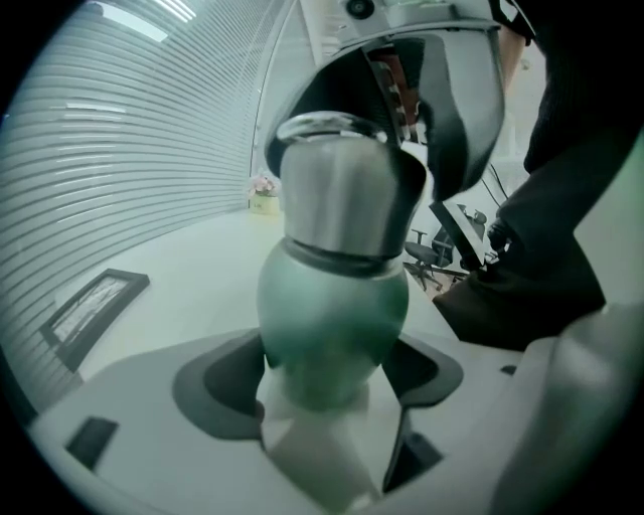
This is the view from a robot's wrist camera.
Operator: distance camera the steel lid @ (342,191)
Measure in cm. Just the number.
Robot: 3.9
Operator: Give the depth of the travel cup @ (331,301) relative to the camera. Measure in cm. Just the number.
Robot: 4.4
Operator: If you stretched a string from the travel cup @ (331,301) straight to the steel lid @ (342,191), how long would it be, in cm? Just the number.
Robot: 3.2
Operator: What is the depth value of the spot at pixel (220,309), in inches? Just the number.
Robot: 5.5
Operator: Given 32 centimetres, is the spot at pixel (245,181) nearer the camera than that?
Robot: no
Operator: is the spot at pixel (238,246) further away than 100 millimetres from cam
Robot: yes
